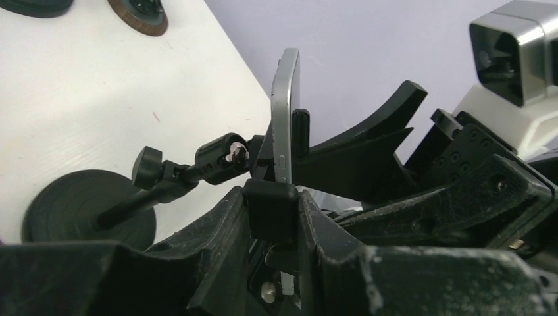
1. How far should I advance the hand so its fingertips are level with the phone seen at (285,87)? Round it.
About 1 inch, forward only.
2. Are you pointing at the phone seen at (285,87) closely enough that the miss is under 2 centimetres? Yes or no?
No
